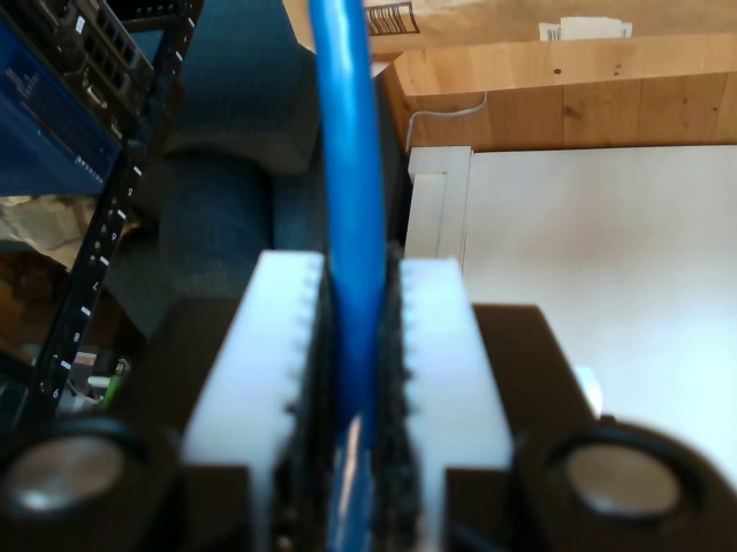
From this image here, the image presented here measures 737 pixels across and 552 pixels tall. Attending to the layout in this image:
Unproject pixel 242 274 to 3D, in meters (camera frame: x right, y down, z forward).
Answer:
(-0.225, 0.001, 1.174)

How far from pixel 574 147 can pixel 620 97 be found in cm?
23.2

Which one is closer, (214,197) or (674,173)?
(214,197)

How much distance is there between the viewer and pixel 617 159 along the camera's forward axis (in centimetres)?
209.1

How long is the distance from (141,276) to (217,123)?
67.1 cm

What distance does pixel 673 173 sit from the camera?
202.2 cm

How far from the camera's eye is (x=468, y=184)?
7.098 ft

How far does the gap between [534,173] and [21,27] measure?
5.932 ft

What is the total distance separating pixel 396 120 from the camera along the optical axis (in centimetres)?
214.6

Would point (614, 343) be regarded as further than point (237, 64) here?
Yes

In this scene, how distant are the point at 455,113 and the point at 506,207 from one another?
12.80 inches

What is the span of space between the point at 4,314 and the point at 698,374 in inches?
123.11

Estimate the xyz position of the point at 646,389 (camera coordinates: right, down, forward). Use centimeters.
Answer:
(65.7, 28.3, 172.3)

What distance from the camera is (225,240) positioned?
1.183m

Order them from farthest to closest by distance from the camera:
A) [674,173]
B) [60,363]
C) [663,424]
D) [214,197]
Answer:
1. [674,173]
2. [663,424]
3. [214,197]
4. [60,363]

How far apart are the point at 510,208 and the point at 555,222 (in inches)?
5.43

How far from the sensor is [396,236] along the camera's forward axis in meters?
2.071

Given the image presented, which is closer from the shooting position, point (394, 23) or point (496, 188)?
point (394, 23)

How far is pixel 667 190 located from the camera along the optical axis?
2000 millimetres

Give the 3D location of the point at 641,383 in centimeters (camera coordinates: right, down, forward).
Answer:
(65.0, 27.0, 173.2)

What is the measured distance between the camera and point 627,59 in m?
0.748

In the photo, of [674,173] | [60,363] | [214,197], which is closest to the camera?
[60,363]

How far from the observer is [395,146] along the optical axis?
2075 mm
